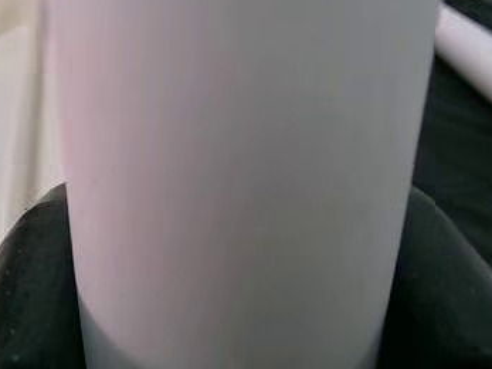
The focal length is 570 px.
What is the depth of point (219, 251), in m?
0.053
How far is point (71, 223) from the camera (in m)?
0.062
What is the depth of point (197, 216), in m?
0.053
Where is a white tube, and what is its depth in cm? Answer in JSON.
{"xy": [291, 98], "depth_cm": 5.1}
